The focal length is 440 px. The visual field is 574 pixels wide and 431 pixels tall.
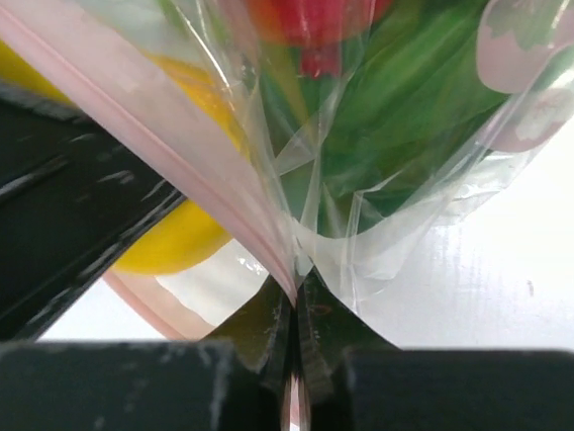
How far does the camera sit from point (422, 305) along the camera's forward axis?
0.202 m

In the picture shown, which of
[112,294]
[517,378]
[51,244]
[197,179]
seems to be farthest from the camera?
[112,294]

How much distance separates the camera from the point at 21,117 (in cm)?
9.7

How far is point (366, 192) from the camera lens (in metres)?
0.204

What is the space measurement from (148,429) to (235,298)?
199 millimetres

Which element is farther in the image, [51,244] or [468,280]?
[468,280]

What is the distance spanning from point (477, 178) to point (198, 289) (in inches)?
5.83

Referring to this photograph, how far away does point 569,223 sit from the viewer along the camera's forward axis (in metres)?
0.184

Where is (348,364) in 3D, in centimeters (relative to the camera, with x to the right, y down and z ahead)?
(0.5, 1.1, 3.3)

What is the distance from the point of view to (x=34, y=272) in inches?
3.63

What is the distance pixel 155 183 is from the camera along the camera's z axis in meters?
0.121

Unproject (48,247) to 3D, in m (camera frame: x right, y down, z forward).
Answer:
(-0.052, 0.007, 0.095)

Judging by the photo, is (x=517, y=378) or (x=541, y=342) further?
(x=541, y=342)

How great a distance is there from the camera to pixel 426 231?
20.0 centimetres

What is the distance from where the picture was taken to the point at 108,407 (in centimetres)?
3.1

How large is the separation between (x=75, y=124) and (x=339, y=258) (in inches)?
5.37

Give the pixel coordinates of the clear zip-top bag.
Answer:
[406, 160]

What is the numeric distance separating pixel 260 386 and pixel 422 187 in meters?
0.172
